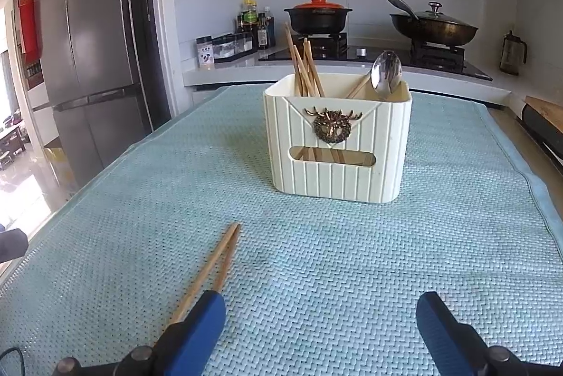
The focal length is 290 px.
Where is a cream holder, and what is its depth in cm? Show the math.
Location: (338, 150)
Endpoints: (267, 128), (405, 142)
Apparent span = √((405 − 267)² + (142 − 128)²) = 139 px
True span ≈ 15.2 cm
Depth = focal length × true span ÷ apparent span = 290 × 15.2 ÷ 139 = 31.7 cm
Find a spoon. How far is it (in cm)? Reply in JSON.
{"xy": [386, 71], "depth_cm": 34.1}
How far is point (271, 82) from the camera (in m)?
0.795
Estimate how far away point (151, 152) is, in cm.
47.9
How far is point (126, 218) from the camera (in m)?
0.332
